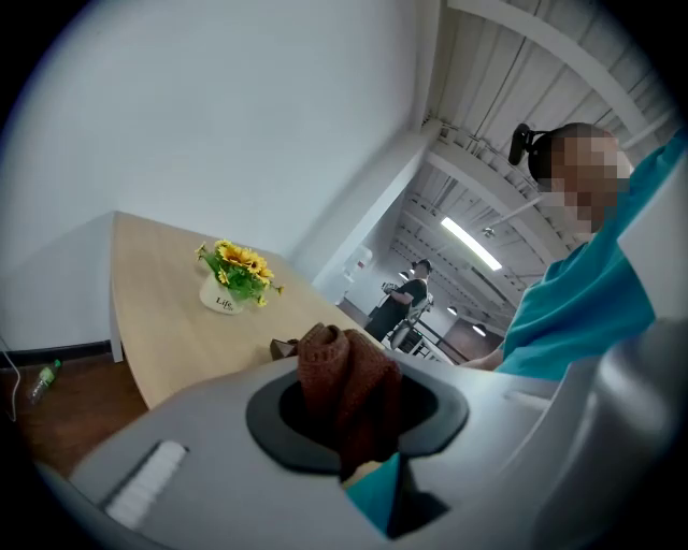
**Question:** Guess how far point (230,324) is from the lens.
**Answer:** Approx. 0.34 metres

**Question:** So how far away from us is point (306,239) in this picture?
**Answer:** Approx. 1.39 metres

**Question:** Which one is less deep in the scene, point (234,305) or point (358,231)?
**Answer:** Point (234,305)

**Question:** Between point (468,203) and point (448,146), which is further from where the shot was taken?
**Answer:** Point (468,203)

**Question:** Estimate the real-world distance between point (358,231) and point (234,305).
**Answer:** Approx. 1.36 metres

**Question:** For this image, determine the depth of point (239,140).
**Answer:** Approx. 0.44 metres

**Question:** Can you measure point (239,140) to point (468,203)?
**Answer:** Approx. 3.05 metres

**Question:** Distance of point (448,146) relative to point (306,239)?
**Answer:** Approx. 2.01 metres

